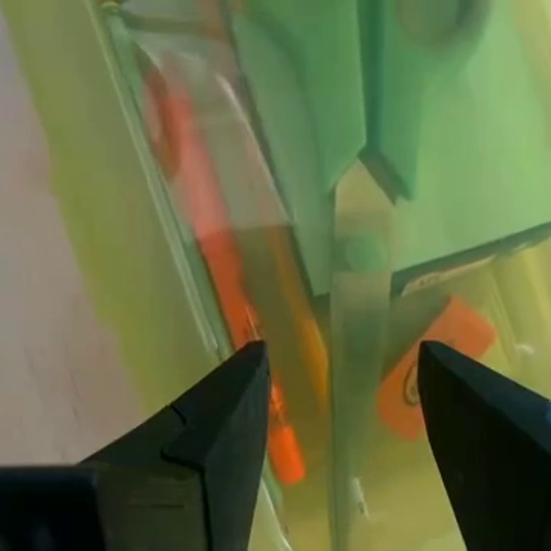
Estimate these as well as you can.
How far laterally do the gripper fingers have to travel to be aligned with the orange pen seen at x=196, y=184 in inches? Just about 1.8in left.
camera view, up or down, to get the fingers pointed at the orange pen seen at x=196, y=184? Go up to aim at the orange pen seen at x=196, y=184.
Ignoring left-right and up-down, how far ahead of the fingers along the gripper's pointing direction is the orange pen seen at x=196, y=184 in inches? Estimated 2.7in.
